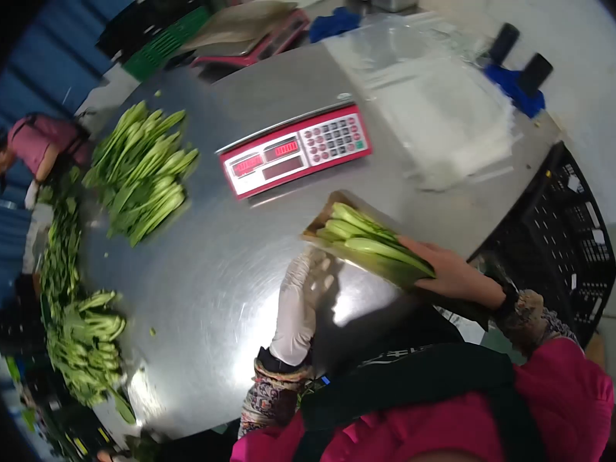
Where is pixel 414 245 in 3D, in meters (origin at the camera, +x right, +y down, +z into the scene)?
(0.162, 0.022, 0.336)

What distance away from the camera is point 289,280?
12.48 inches

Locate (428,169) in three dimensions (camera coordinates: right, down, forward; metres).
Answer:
(0.250, -0.130, 0.437)

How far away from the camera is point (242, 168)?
461 millimetres

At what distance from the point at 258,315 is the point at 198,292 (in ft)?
0.543

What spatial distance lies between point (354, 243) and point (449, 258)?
15.0cm

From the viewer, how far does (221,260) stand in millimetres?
524

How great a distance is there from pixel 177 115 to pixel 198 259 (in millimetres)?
442

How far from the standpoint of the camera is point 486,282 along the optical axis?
261 mm

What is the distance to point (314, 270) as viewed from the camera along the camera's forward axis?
0.382 m

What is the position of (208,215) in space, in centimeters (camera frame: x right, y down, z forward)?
(-25.4, -4.1, 56.3)

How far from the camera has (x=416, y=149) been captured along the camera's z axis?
44.7cm

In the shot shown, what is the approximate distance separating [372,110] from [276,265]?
415 mm

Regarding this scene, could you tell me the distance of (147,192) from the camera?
513mm

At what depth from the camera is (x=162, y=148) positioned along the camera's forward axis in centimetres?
52.4

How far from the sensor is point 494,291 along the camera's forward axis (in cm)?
24.9
